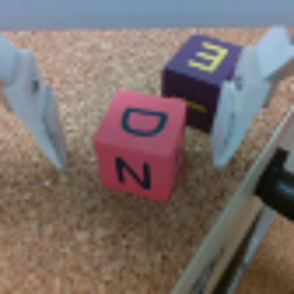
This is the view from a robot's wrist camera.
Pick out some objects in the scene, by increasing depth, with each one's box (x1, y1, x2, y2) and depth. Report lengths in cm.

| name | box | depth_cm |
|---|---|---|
| red letter block | [94, 91, 186, 200] | 15.6 |
| purple letter block | [161, 35, 242, 133] | 18.4 |

